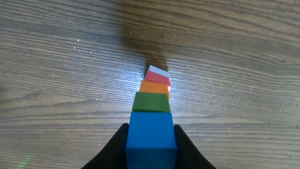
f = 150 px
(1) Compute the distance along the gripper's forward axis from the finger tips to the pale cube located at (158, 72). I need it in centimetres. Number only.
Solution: 9.7
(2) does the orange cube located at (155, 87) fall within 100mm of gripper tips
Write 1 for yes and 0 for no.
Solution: 1
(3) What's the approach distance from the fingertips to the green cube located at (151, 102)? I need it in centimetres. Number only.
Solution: 2.0
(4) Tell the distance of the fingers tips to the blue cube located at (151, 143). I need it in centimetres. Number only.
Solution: 2.1
